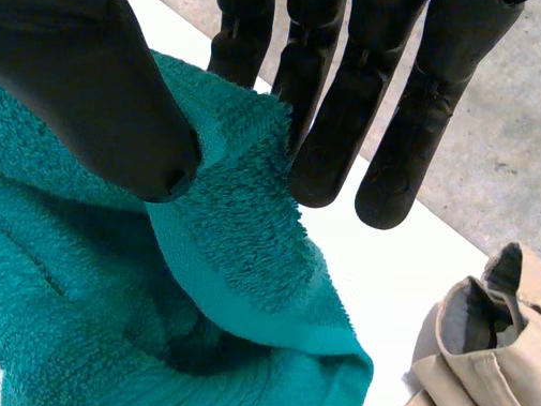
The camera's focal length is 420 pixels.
- Which one is less deep in the scene, the point at (461,123) or the point at (424,317)?
- It's the point at (424,317).
- Need to know the nearer one: the point at (487,184) or the point at (477,361).
- The point at (477,361), I think.
- In terms of distance from the camera, does the point at (535,53) exceed the point at (397,320)?
- yes
- what is distance of the point at (507,237) to the camera
- The point at (507,237) sits about 593 mm away.
- Estimate how far the point at (535,53) lies from the point at (507,237) in the physical scene.
- The distance is about 239 mm.
- how far is it the point at (424,317) to the point at (477,361)
- My estimate is 139 mm.
